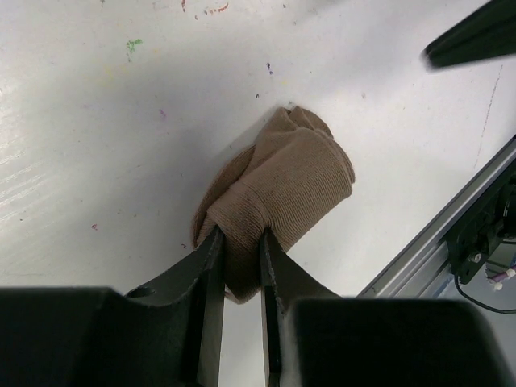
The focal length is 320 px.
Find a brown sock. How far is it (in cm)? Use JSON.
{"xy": [284, 183], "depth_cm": 14.0}
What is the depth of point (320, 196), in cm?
14.4
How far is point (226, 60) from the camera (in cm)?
15.5
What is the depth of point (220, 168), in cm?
16.4
